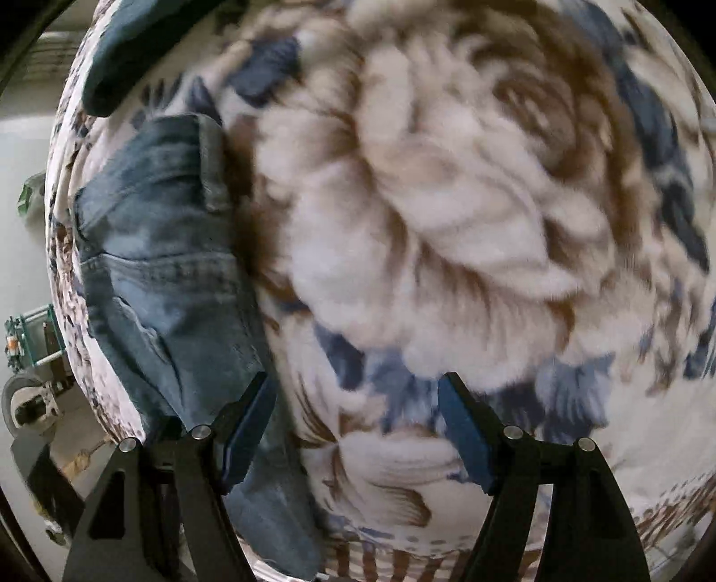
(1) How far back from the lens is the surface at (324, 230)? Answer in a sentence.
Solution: The surface at (324, 230) sits 111 millimeters from the camera.
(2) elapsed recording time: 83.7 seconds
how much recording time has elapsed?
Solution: 83.7 seconds
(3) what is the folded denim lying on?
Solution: a floral blanket
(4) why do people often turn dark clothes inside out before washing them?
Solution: it helps keep the outside from fading and wearing out.
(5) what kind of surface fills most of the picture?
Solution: it's a soft fabric with a big flower print in cream, brown and blue.
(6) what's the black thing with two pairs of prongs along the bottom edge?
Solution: the gripper's fingers
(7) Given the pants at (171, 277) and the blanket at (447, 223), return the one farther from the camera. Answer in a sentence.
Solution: Of the pants at (171, 277) and the blanket at (447, 223), the one with the larger depth is the pants.
